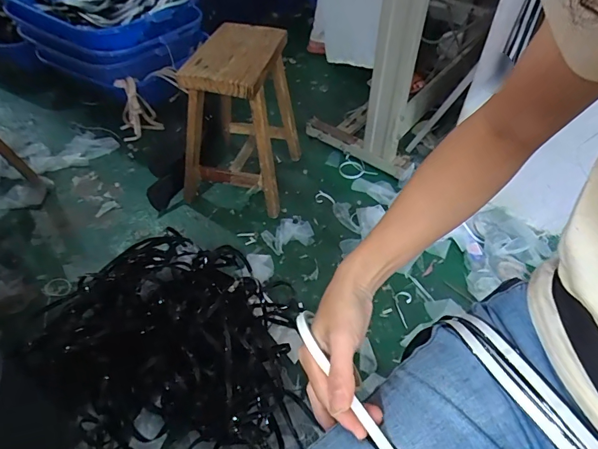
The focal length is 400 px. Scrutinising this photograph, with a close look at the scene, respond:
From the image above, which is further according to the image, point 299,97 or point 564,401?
point 299,97

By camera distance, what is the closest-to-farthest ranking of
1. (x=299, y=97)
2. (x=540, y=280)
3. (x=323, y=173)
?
(x=540, y=280) < (x=323, y=173) < (x=299, y=97)

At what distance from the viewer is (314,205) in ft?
4.210

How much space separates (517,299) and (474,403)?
4.37 inches

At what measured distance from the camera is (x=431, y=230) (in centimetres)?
37.2

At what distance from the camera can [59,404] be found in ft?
2.810

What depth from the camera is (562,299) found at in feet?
1.067

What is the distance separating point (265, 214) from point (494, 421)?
39.23 inches

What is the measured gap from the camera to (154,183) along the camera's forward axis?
1.283m

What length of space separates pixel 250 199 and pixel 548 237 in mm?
907

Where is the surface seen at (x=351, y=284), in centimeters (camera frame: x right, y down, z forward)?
(4.7, 5.4, 35.8)

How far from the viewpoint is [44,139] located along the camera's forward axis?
153.3 cm

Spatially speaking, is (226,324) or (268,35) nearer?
(226,324)

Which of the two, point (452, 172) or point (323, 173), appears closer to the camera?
point (452, 172)

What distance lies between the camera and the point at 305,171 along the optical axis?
1.378 meters

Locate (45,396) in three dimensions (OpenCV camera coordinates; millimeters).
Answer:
(-541, 368, 851)

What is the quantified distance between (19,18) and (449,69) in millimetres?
1634

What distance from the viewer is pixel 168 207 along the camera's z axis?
128.1 cm

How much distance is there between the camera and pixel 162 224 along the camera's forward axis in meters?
1.249

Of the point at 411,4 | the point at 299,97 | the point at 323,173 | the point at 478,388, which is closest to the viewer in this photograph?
the point at 478,388

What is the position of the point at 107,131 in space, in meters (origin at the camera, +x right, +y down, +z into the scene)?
(-0.744, -0.362, 1.554)

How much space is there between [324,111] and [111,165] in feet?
2.750

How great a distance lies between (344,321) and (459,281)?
2.858 feet
